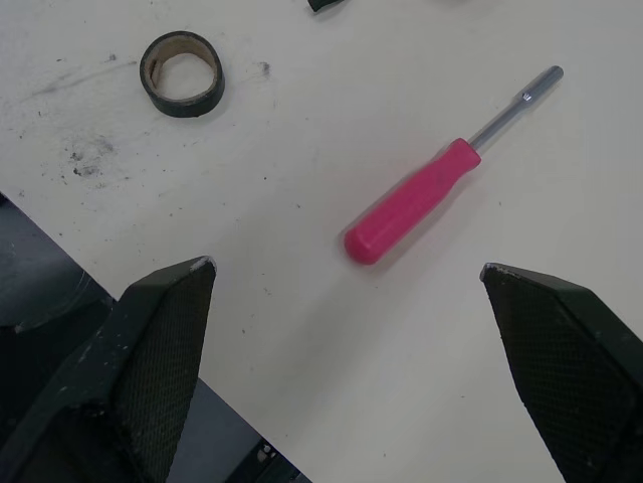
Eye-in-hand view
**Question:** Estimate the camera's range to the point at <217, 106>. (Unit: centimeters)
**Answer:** approx. 20.1 centimeters

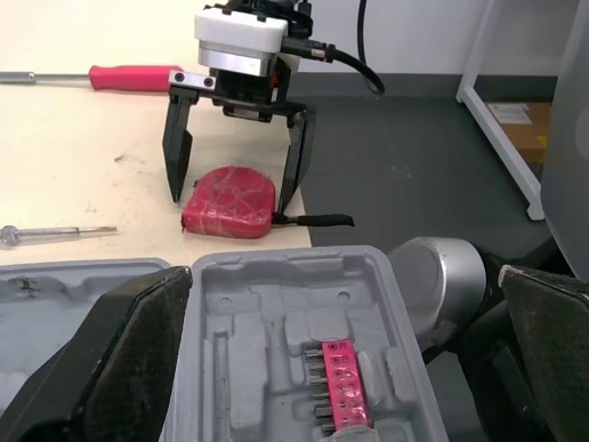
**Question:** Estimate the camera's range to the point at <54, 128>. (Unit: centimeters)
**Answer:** approx. 37.4 centimeters

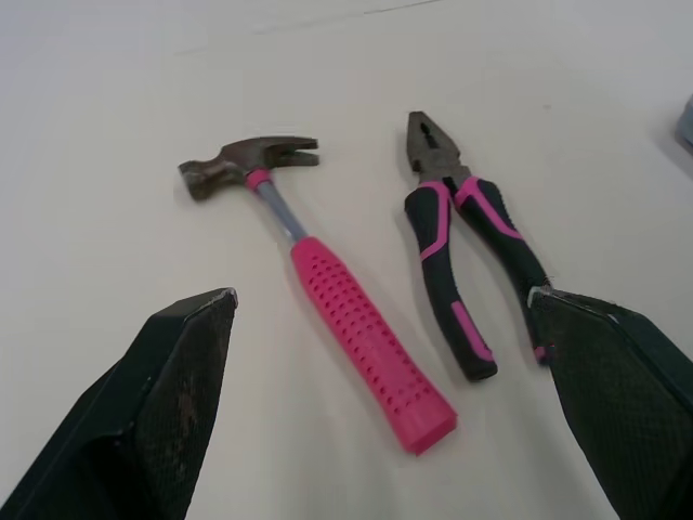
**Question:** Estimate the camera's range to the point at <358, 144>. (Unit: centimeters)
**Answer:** approx. 24.6 centimeters

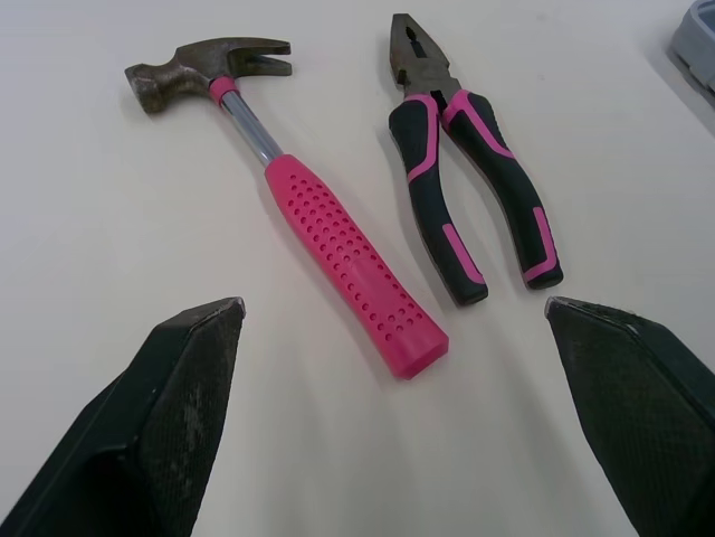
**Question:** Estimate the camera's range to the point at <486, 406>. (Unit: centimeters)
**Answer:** approx. 15.9 centimeters

